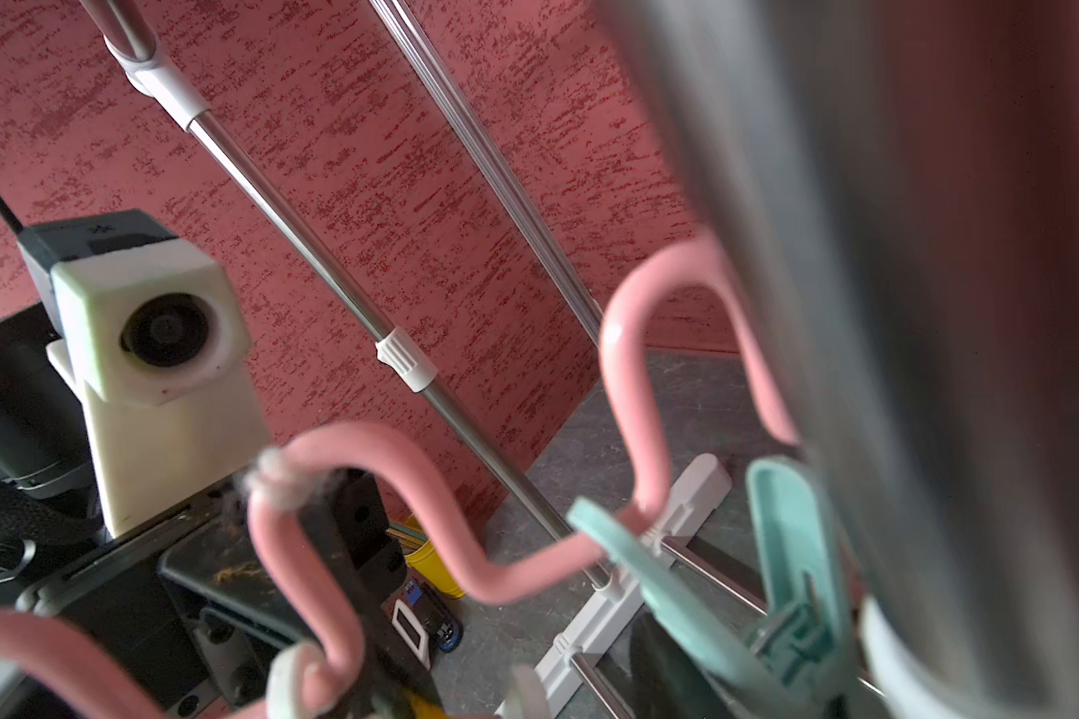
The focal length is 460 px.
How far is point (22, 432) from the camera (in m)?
0.17
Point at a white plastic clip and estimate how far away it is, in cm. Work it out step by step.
Position in the image: (404, 357)
Opposite edges: (386, 338), (427, 386)
Size in pixels = √((427 - 386)² + (386 - 338)²) = 63 px
Real size ≈ 4.9 cm
Distance from the camera = focal length × real size / size in pixels = 460 × 4.9 / 63 = 35.8 cm
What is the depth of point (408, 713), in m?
0.10
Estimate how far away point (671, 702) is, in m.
0.07
